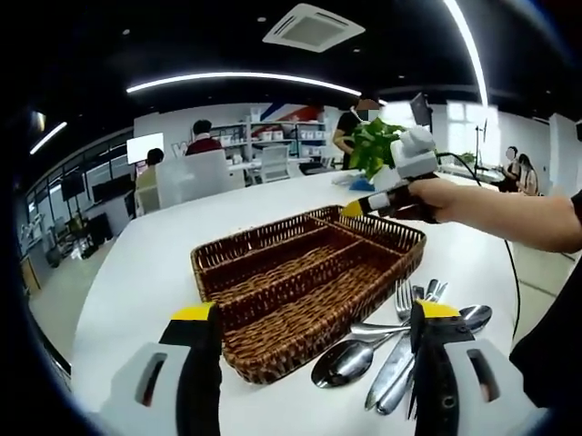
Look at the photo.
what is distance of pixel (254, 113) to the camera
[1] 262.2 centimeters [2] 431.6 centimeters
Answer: [2]
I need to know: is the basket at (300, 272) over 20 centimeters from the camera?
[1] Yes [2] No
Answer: [1]
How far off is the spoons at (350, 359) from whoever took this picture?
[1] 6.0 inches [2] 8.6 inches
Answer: [1]
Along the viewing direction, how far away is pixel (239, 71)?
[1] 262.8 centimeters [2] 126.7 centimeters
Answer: [1]
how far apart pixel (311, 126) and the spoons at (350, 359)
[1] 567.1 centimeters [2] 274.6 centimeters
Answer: [1]
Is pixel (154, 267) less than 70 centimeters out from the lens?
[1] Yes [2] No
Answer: [1]
